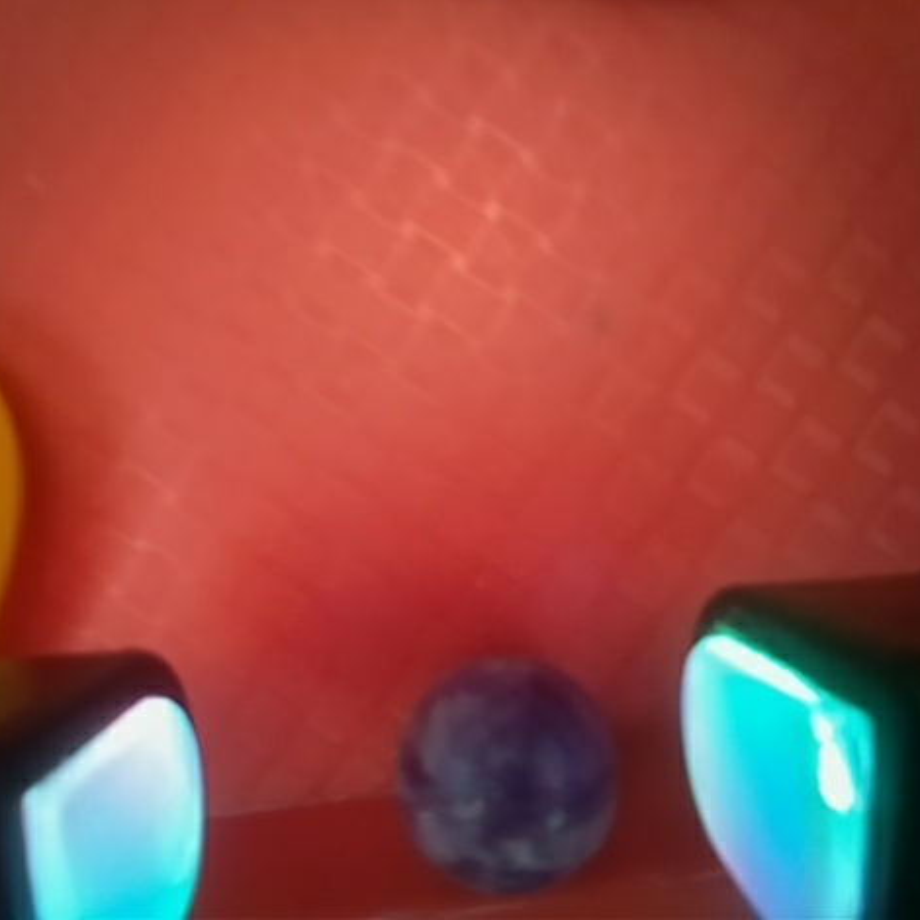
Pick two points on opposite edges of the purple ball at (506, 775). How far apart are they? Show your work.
True size: about 2.4 cm
Opposite edges: (400, 775), (617, 775)
Size in pixels = 617 - 400 = 217 px
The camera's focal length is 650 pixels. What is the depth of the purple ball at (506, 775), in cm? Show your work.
Distance from the camera = focal length * true size / size in pixels = 650 * 2.4 / 217 = 7.2 cm
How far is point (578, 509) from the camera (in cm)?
8.7
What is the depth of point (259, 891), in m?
0.082
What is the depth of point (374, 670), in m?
0.089
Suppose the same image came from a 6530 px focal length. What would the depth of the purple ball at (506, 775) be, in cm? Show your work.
Distance from the camera = focal length * true size / size in pixels = 6530 * 2.4 / 217 = 72.2 cm
